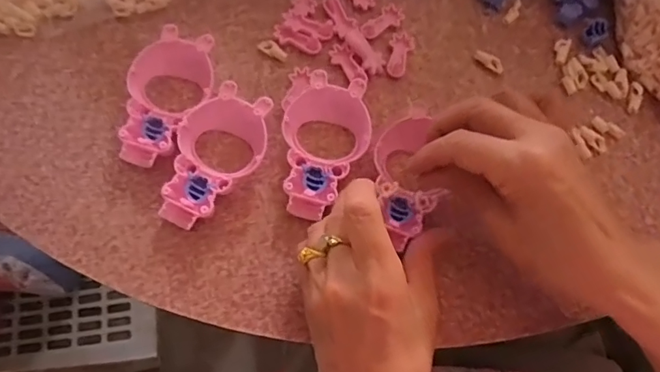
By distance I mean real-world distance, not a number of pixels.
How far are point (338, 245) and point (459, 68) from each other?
19.4cm

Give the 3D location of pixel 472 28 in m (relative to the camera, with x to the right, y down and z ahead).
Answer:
(0.117, -0.129, 0.386)

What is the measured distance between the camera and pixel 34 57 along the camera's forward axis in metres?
0.366

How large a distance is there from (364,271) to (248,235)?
0.369ft

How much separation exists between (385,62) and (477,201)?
0.493 feet

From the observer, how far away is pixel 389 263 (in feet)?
0.805

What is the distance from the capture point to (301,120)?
34.2cm

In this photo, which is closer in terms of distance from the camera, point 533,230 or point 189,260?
point 533,230

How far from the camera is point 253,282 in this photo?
315 millimetres

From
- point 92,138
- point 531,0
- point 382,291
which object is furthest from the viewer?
point 531,0

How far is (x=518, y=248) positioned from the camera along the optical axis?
25.8 cm

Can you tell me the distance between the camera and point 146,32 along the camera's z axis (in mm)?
376

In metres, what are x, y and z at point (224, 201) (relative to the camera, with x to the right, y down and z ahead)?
(-0.074, 0.011, 0.331)

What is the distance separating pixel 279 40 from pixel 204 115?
89 millimetres

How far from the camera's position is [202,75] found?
0.359 m

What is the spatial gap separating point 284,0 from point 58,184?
22.3cm

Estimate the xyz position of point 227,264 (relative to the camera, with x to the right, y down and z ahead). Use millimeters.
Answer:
(-69, 53, 318)

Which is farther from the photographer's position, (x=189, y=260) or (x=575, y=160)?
(x=189, y=260)

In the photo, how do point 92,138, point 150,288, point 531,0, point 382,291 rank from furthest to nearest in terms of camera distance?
point 531,0, point 92,138, point 150,288, point 382,291

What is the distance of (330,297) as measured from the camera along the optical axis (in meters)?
0.249

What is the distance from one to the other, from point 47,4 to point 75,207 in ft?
0.563

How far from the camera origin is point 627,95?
365 millimetres

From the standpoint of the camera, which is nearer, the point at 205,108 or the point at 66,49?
the point at 205,108
